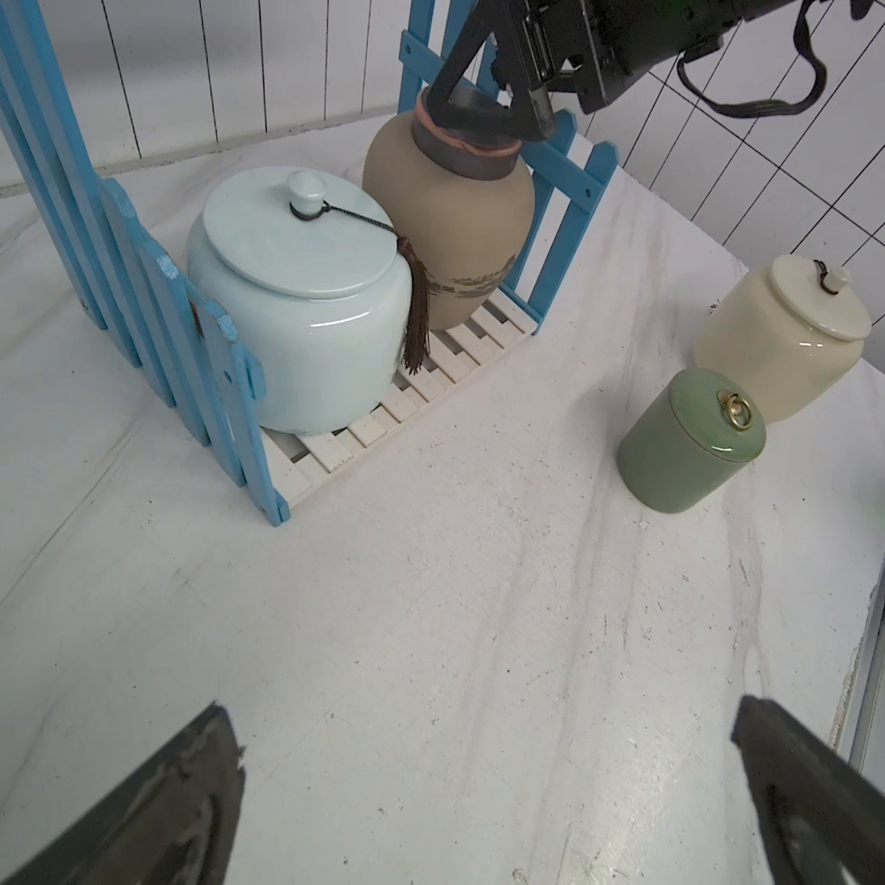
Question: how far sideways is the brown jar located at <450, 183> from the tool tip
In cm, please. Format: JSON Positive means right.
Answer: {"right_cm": -1.6}

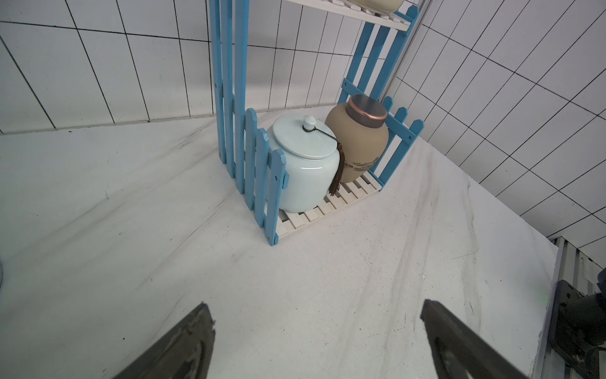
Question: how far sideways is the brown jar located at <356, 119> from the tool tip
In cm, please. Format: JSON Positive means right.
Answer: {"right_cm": 7.3}

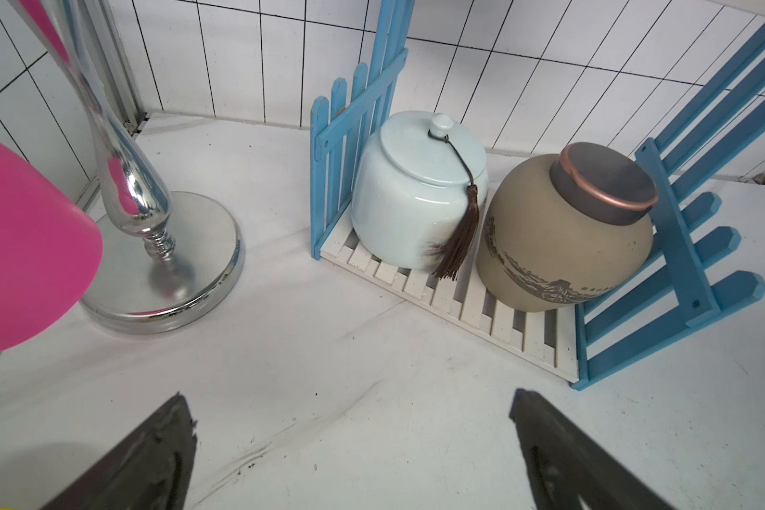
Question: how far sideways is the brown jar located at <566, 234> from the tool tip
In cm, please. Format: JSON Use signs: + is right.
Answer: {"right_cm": 16.9}

